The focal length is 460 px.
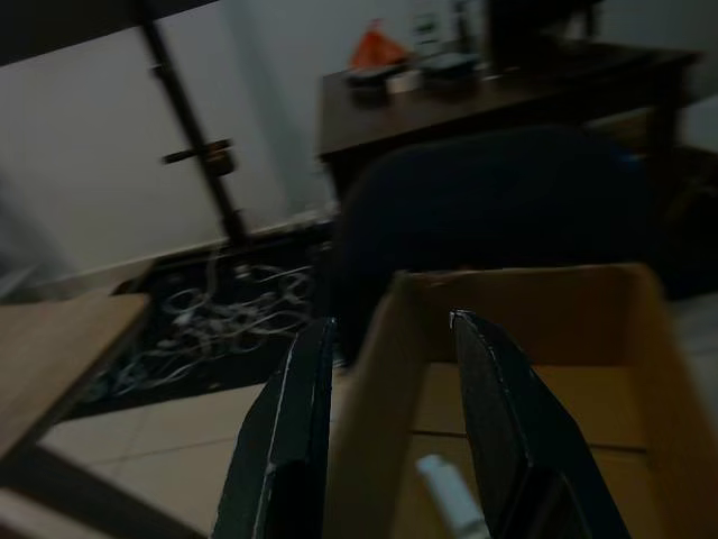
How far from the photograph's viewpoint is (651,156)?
88.1 centimetres

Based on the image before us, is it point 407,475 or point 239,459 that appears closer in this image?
point 239,459

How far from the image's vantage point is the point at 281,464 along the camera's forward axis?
0.07 metres

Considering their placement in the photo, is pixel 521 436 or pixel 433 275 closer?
pixel 521 436

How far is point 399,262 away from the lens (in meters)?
0.64

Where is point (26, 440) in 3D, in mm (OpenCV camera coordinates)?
(-245, 131, 344)

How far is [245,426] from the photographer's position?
7.4 cm

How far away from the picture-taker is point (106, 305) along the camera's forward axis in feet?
1.61

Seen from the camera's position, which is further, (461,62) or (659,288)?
(461,62)

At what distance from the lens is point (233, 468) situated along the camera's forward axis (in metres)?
0.07

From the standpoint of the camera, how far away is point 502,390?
78 mm

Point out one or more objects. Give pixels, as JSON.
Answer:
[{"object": "box", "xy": [539, 294]}]

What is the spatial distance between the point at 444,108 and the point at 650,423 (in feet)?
2.06

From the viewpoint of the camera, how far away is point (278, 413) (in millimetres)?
75

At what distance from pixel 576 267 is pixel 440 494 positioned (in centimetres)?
31.0

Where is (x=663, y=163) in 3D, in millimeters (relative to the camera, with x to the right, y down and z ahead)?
(588, -193, 882)

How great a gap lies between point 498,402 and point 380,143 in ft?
2.57

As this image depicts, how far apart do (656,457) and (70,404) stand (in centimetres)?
56.0
